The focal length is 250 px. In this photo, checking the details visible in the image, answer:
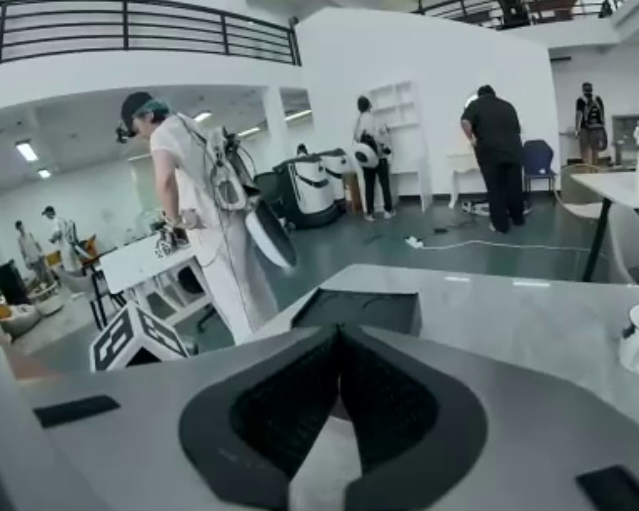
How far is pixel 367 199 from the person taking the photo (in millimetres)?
3397

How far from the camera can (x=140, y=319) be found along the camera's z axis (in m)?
0.194

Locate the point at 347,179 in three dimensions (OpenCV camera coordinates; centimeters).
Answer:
(43.5, -116.5, 373.1)

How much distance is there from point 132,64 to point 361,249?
3398 mm

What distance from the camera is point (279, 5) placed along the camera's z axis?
166.97 inches

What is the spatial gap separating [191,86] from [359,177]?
2719 millimetres

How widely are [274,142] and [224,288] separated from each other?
325.9 centimetres

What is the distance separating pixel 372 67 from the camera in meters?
3.020

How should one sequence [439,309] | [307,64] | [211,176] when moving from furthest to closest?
1. [307,64]
2. [211,176]
3. [439,309]

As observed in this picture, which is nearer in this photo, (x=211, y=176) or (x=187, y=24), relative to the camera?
(x=211, y=176)

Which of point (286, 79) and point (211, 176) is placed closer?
point (211, 176)

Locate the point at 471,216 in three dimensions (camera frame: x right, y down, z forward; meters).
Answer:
(1.874, -0.427, 2.763)

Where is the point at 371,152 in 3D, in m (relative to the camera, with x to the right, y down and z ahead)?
(0.649, -1.280, 2.926)

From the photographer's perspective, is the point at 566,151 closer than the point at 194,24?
No

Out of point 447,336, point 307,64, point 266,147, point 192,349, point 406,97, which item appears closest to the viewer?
point 192,349

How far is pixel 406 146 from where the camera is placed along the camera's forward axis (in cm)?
334.0

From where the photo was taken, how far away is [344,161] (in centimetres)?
380.7

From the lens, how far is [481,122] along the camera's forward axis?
74.94 inches

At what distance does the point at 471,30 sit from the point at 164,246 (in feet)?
13.431

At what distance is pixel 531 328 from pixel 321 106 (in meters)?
4.353

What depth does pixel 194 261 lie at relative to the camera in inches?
55.06

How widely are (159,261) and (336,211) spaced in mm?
2798

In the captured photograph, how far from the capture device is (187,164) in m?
1.046
